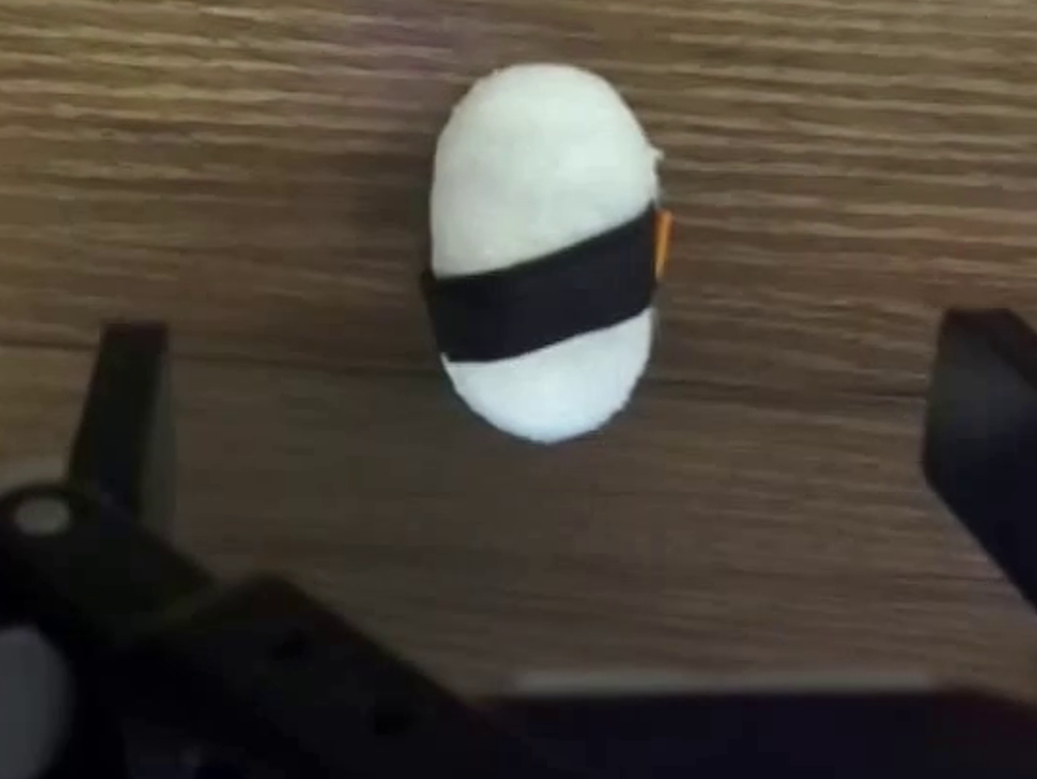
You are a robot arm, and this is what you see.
How wide is the white toy where the fingers would close on it?
Answer: 3.4 cm wide.
The white toy — how long is it?
Answer: Best guess, 5.7 cm.
